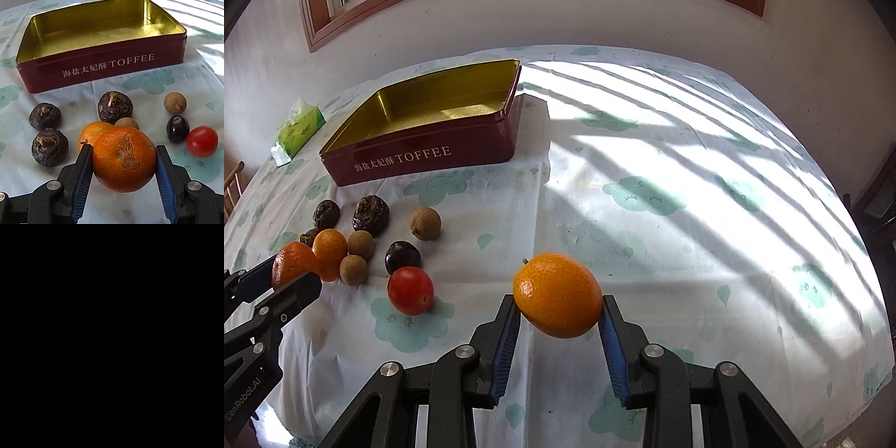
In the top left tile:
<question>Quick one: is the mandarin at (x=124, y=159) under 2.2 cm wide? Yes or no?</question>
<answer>no</answer>
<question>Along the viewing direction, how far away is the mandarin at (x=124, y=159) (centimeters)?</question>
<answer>Depth: 10.0 cm.</answer>
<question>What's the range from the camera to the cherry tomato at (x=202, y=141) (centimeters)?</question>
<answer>Roughly 15.6 cm.</answer>
